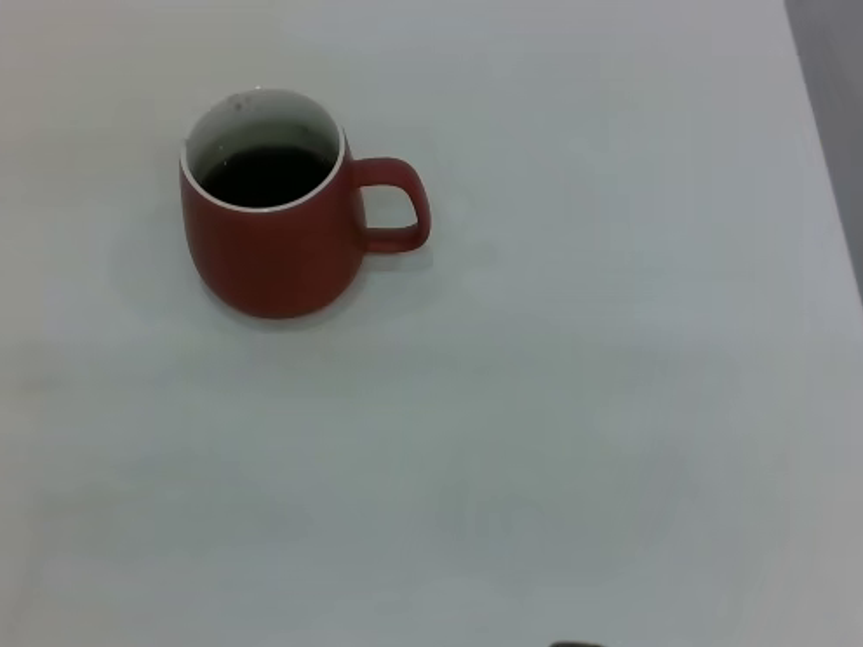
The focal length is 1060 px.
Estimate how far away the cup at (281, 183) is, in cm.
53.5
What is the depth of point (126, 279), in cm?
58.4
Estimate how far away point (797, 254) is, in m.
0.595
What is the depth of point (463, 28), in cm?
68.4
